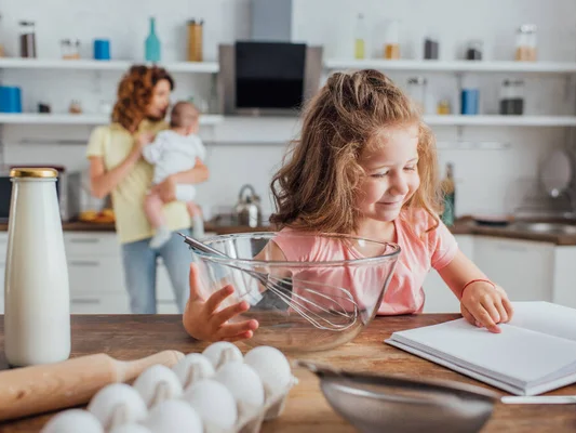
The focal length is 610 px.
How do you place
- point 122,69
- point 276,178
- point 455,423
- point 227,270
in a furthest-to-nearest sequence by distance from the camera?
point 122,69 > point 276,178 > point 227,270 > point 455,423

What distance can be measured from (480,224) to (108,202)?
211 centimetres

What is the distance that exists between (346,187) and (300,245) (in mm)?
184

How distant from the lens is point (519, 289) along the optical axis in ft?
9.86

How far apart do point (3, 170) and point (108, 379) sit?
3.17m

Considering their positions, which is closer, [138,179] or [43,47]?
[138,179]

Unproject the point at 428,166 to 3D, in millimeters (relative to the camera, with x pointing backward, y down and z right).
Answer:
(-1354, -111, 311)

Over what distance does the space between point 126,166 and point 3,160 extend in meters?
1.33

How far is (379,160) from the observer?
3.83 feet

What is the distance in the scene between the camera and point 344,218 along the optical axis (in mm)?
1226

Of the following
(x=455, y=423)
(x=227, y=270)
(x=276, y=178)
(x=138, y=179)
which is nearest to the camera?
(x=455, y=423)

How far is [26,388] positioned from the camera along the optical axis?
2.11ft

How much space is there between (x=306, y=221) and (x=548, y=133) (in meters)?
2.97

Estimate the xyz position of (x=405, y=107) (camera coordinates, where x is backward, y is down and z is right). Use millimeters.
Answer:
(-1205, -214, 232)

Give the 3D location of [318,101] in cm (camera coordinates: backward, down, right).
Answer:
(-127, -24, 6)

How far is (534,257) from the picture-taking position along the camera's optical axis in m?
2.94

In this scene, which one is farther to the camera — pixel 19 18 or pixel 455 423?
pixel 19 18

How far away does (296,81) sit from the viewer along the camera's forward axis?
3.37 m

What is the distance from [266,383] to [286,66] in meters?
2.89

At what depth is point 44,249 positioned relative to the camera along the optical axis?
78cm

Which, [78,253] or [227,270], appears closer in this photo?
[227,270]

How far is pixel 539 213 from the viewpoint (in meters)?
3.75

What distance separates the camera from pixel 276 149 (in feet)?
12.0
